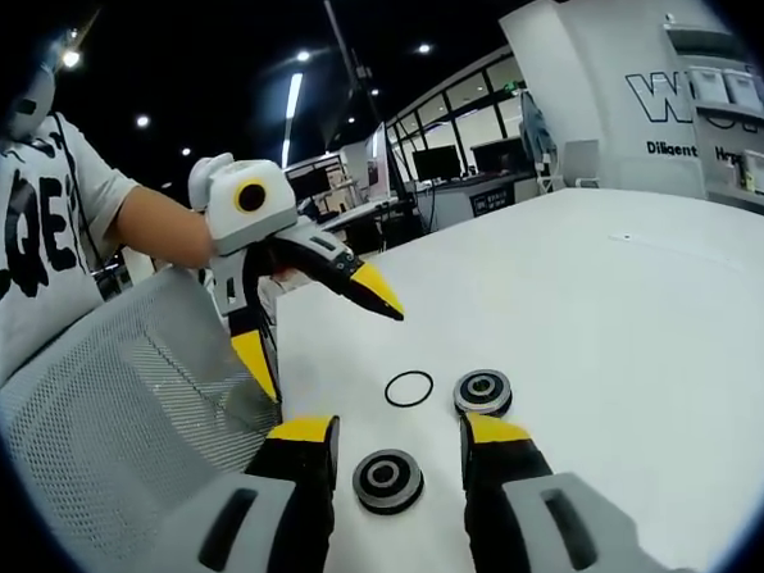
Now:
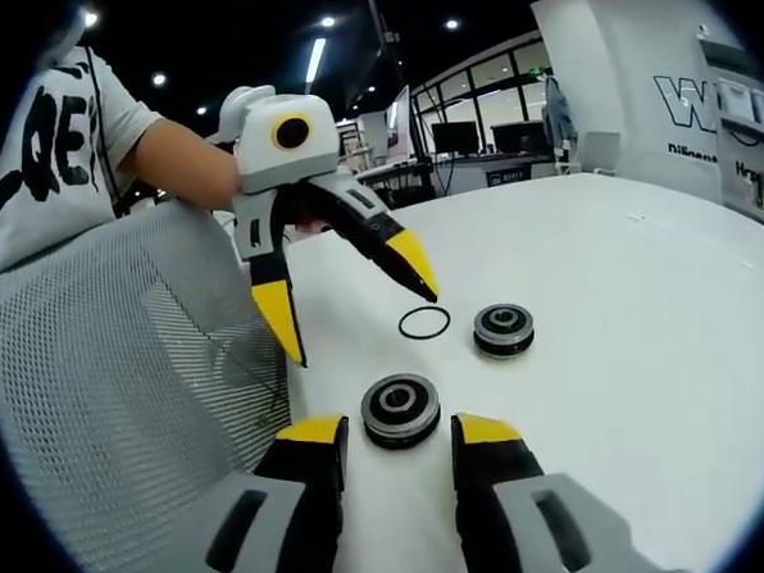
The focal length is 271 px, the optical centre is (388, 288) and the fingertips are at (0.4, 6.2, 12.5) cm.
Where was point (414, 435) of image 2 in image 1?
[399, 504]
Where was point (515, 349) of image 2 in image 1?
[495, 414]
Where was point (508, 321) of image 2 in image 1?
[485, 389]
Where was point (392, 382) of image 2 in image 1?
[378, 458]
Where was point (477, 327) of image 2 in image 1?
[457, 398]
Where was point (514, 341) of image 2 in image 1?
[493, 409]
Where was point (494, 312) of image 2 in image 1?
[472, 380]
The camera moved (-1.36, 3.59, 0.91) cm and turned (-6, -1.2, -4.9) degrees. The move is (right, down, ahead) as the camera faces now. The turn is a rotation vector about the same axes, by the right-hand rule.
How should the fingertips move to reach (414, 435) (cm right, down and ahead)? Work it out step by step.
Same point in image 1: (399, 504)
Lens distortion: too large to triangulate
Depth ≈ 11.7 cm
Right of the camera ≈ 1.2 cm
Down from the camera ≈ 7.1 cm
From the fingertips = (right, down, depth) - fingertips = (1.2, 7.1, 11.7) - (0.4, 6.2, 12.5) = (0.8, 0.9, -0.8) cm
Between the fingers? yes
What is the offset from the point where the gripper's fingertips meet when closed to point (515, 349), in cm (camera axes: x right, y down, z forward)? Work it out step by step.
Same point in image 1: (495, 414)
Lens distortion: too large to triangulate
Depth ≈ 15.6 cm
Right of the camera ≈ 8.1 cm
Down from the camera ≈ 3.9 cm
From the fingertips = (right, down, depth) - fingertips = (8.1, 3.9, 15.6) - (0.4, 6.2, 12.5) = (7.7, -2.3, 3.1) cm
Between the fingers? no
